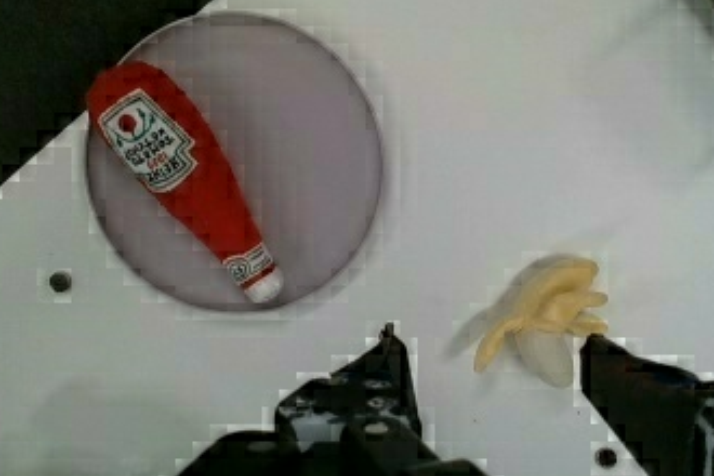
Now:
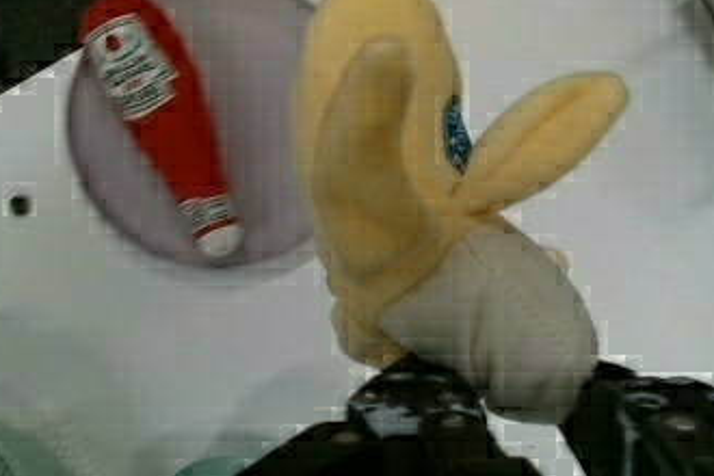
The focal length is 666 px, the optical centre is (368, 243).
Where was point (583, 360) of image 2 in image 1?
moved
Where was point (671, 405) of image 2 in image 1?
on the gripper
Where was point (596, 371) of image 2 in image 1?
on the gripper
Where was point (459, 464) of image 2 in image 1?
on the gripper
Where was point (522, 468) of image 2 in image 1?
on the gripper
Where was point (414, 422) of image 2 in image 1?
on the gripper
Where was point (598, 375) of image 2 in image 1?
on the gripper
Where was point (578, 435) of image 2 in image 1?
on the gripper
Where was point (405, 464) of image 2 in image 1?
on the gripper
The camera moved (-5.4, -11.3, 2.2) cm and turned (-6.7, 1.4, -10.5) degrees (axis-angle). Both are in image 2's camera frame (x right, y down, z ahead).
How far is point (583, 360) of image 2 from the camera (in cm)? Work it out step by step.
Match in image 1: it moved, so can't triangulate
Estimated depth ≈ 13.3 cm
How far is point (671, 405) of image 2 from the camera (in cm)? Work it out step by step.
Match in image 1: it moves with the camera, so can't triangulate
Estimated depth ≈ 12.3 cm
